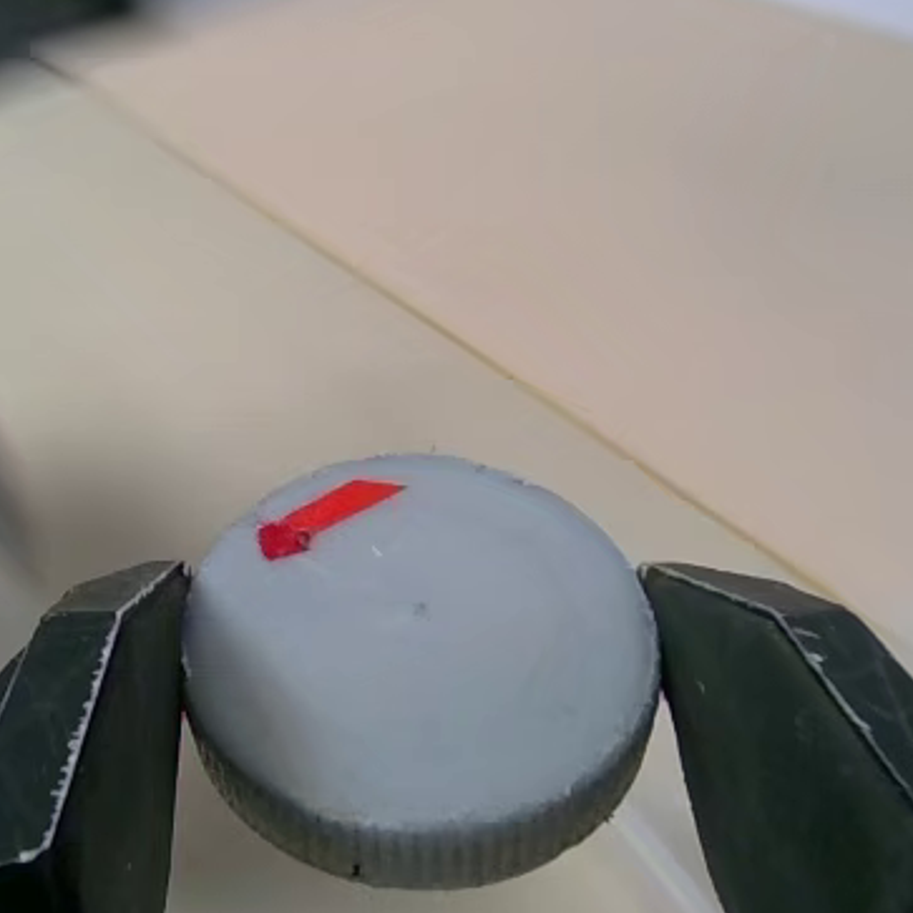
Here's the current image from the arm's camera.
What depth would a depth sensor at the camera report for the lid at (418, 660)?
Approximately 9.2 cm.
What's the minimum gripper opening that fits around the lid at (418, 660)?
Approximately 4.4 cm.
